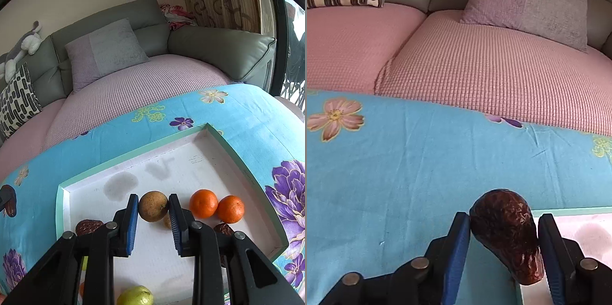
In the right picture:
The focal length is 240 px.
1. Kindly provide the distance between point x=520, y=200 and the dark red-brown wrinkled date-like fruit at pixel x=509, y=234. [mm]
about 20 mm
2. If I'm looking through this camera, how far away is the dark red-brown wrinkled date-like fruit at pixel x=509, y=234, in mm?
about 111 mm
3. Give the depth of point x=348, y=188 relative to the camera. [mm]
about 236 mm
4. distance camera point x=385, y=176
[mm]
about 254 mm
5. From this vantage point, how far off is point x=519, y=160, in mm?
about 300 mm
6. So how far is point x=451, y=44 from point x=407, y=135, in mm?
about 292 mm
7. Is point x=407, y=135 nearer the camera than point x=451, y=44, or is it the reverse?
point x=407, y=135
